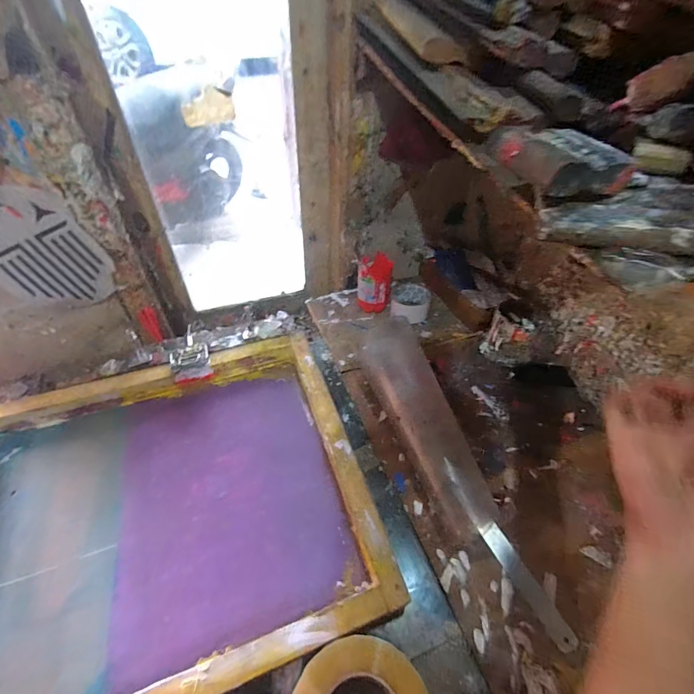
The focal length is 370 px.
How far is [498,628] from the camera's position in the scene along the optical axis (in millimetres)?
436

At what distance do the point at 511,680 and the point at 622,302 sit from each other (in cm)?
52.5

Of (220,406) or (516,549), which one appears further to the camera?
(220,406)

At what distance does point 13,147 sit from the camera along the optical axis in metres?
0.493

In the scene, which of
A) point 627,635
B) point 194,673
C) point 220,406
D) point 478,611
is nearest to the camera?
point 627,635

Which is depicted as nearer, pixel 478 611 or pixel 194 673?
pixel 194 673

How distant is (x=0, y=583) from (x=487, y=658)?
0.584m

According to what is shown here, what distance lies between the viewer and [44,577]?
0.453 meters

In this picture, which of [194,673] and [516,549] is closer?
[194,673]

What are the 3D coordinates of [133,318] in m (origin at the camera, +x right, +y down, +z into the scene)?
(-0.425, -0.056, 0.732)

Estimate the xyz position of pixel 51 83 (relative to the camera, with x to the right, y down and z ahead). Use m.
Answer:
(-0.379, -0.337, 0.472)

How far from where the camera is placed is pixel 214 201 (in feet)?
6.620

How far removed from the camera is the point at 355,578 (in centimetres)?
46.4

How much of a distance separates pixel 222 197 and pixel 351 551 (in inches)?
80.12

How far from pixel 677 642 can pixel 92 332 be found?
0.910 metres

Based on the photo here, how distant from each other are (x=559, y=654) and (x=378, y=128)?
79.8 centimetres

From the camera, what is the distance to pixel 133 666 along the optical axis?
402mm

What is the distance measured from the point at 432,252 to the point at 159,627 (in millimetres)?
792

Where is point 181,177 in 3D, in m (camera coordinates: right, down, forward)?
(-0.801, -0.820, 1.784)

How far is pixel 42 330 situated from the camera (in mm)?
692

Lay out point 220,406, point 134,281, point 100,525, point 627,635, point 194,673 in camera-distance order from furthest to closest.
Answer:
1. point 134,281
2. point 220,406
3. point 100,525
4. point 194,673
5. point 627,635

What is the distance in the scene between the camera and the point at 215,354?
645 mm

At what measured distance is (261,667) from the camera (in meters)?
0.379
